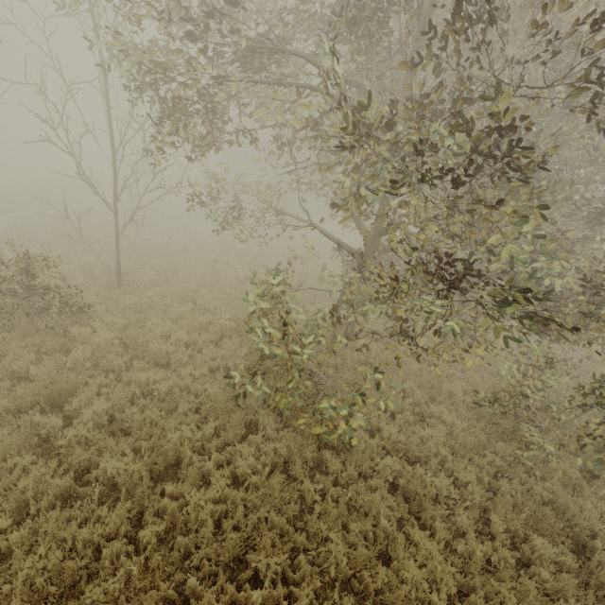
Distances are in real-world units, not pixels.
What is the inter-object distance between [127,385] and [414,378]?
7.52m

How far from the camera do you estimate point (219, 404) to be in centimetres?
657

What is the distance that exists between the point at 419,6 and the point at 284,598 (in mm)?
9316

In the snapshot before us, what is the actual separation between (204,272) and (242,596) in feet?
36.7

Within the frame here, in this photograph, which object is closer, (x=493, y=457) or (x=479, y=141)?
(x=479, y=141)

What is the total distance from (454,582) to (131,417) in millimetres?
6284

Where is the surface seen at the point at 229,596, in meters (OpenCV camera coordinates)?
(-0.96, 3.86, 3.98)

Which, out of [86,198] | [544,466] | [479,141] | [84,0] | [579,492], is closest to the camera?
[479,141]

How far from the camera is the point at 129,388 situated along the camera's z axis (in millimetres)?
7141

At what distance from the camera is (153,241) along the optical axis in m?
16.3

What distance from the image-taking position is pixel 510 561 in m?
4.91

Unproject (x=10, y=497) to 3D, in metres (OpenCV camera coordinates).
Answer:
(-4.28, 2.86, 4.44)

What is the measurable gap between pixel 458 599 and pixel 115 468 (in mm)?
5753

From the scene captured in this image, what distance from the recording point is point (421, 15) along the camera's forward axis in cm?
505

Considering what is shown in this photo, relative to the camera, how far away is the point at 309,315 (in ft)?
37.3

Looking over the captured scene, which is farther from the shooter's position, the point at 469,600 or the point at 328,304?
the point at 328,304

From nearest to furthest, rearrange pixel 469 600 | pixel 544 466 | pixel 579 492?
pixel 469 600, pixel 579 492, pixel 544 466

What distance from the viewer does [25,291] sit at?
8.51 meters

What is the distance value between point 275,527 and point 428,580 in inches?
91.3

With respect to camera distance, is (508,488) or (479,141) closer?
(479,141)

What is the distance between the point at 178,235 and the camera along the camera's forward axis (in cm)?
1823

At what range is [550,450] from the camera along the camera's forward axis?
5109 millimetres
